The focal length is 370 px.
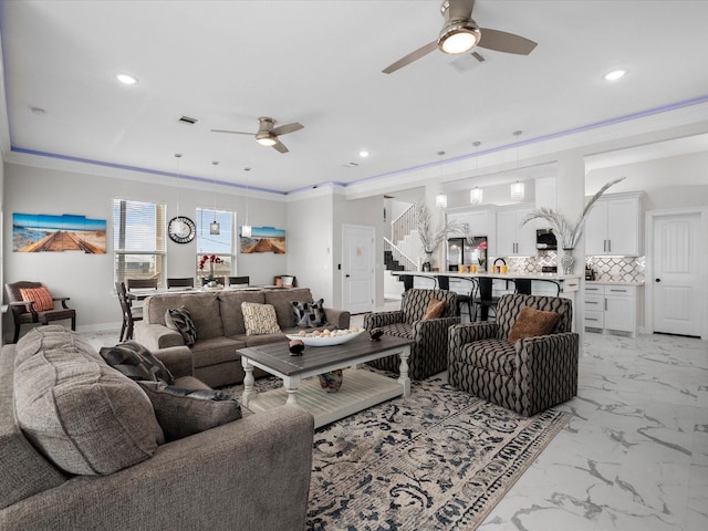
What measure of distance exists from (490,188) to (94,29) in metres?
7.35

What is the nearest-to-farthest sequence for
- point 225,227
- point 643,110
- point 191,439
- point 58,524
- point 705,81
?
point 58,524, point 191,439, point 705,81, point 643,110, point 225,227

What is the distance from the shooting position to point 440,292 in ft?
14.5

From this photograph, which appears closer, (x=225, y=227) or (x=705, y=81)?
(x=705, y=81)

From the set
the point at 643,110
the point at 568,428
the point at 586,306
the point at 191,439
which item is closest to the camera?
the point at 191,439

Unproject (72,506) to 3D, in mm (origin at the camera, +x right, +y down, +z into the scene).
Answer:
(-733, 626, 974)

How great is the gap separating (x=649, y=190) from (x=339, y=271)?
5.63 metres

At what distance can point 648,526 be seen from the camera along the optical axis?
5.64 ft

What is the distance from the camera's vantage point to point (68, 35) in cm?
282

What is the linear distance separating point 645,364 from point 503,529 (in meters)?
3.70

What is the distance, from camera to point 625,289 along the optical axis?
5895 mm

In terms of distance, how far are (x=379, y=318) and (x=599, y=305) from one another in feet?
13.6

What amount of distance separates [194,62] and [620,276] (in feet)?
22.7

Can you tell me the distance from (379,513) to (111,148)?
238 inches

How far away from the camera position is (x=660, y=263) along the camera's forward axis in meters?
5.89

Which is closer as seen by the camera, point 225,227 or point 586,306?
point 586,306

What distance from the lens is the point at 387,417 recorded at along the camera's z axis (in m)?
2.86

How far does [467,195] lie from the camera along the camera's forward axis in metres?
8.73

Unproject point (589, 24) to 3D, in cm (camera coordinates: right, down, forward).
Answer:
(171, -175, 272)

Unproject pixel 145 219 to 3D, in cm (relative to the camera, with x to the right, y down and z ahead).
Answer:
(-387, -85, 694)

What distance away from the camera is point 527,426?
2707 mm

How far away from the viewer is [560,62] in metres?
3.22

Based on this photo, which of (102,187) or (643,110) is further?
(102,187)
